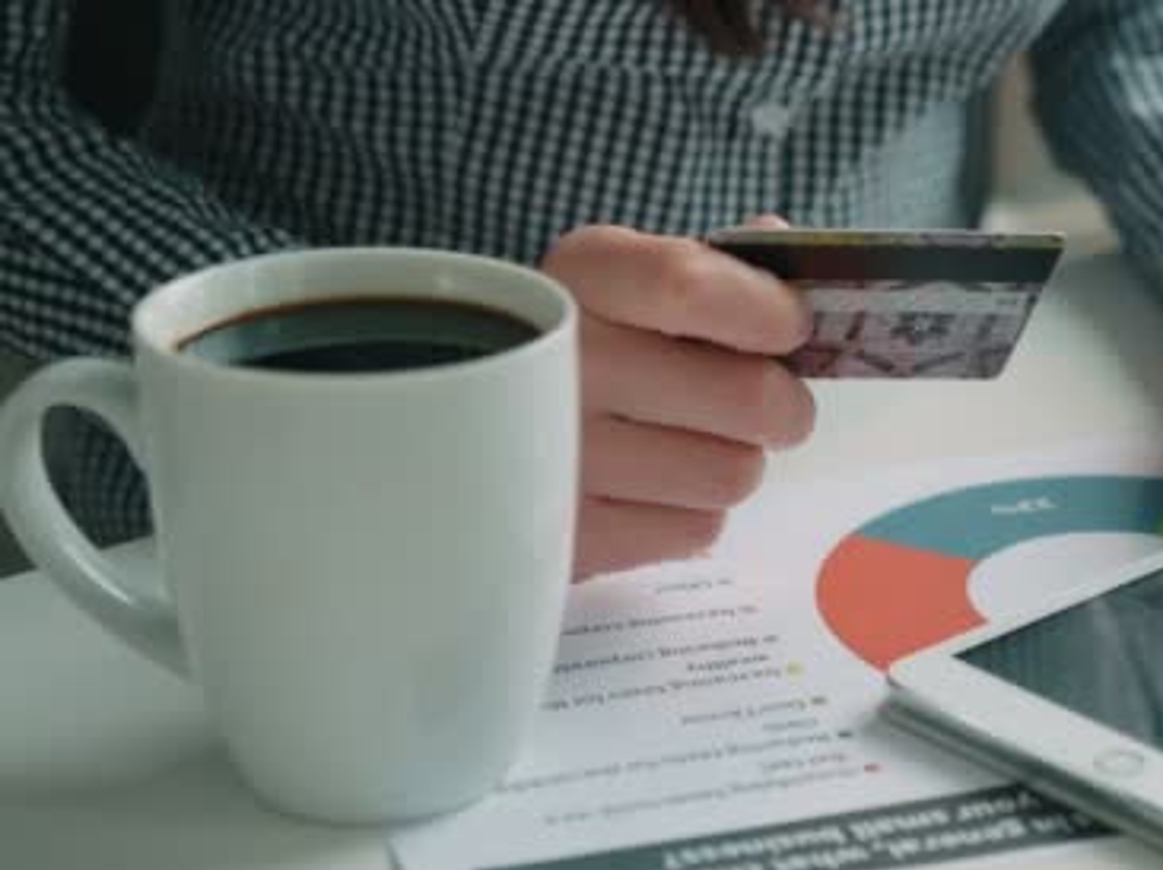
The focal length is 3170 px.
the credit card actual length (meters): 0.077
